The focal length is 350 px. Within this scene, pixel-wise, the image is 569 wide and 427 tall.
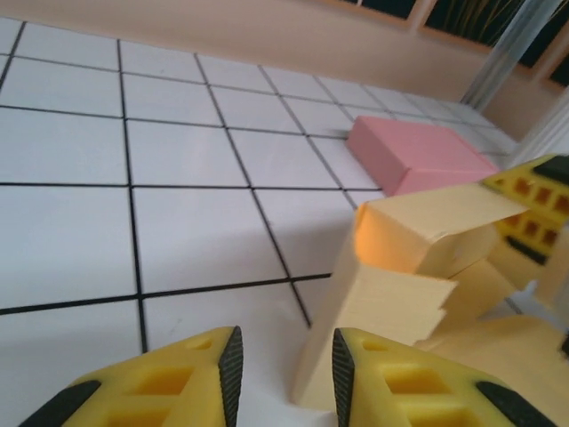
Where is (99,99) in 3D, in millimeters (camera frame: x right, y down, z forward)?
(-180, -114, 342)

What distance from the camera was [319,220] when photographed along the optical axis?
12.19 inches

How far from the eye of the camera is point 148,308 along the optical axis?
0.20 metres

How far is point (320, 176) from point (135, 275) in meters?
0.21

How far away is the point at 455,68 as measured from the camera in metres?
0.73

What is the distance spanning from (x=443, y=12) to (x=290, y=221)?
23.00 inches

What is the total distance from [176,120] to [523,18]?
0.74 metres

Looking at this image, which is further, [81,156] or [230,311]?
[81,156]

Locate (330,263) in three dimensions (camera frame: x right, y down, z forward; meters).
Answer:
(0.037, 0.037, 0.274)

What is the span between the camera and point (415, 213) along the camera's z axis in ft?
0.53

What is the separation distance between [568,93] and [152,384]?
0.59 m

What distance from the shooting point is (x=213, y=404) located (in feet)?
0.23

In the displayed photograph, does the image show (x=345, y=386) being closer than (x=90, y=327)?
Yes

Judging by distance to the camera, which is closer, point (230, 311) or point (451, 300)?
point (230, 311)

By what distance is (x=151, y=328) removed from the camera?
7.60 inches

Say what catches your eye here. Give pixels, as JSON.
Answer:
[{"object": "paper box", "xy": [400, 267]}]

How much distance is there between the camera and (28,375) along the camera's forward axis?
0.524 ft

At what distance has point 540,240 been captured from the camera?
18.9 cm
